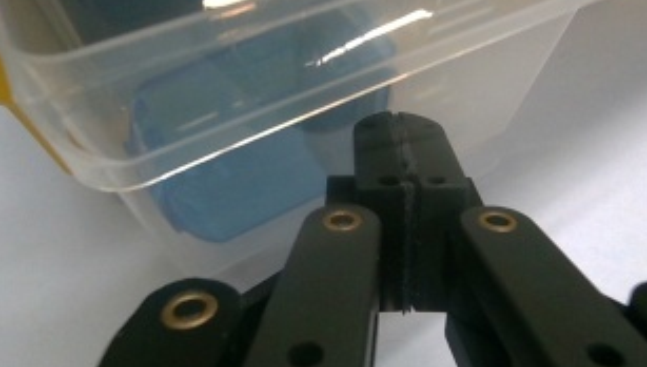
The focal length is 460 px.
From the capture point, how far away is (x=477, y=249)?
7.3 centimetres

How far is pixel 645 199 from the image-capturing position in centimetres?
16.8

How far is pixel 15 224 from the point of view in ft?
0.519

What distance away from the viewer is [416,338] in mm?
140

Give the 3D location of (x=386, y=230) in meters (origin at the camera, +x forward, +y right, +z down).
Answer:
(0.091, 0.013, 0.010)

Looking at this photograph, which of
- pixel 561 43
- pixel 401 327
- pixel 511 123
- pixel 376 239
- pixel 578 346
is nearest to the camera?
pixel 578 346

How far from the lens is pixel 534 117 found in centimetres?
18.9

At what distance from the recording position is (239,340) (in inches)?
2.51

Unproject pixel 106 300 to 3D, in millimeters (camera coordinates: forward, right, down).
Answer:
(146, -66, 36)

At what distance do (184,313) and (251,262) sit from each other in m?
0.088

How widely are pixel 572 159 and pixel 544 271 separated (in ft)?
0.434

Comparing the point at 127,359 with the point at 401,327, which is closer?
the point at 127,359

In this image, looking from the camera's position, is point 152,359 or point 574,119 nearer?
point 152,359

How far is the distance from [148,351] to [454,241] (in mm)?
52

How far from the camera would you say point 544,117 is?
0.189 m

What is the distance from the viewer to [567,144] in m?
0.181

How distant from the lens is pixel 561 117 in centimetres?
18.9

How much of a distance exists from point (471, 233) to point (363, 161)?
0.104 ft

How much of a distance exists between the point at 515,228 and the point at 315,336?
4.1 cm

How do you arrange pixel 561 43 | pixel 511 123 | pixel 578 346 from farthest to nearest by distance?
pixel 561 43, pixel 511 123, pixel 578 346

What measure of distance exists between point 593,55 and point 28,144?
0.243 metres

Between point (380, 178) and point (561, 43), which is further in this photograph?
point (561, 43)

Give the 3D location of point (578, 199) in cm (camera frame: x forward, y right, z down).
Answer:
(16.8, 9.8, 0.6)
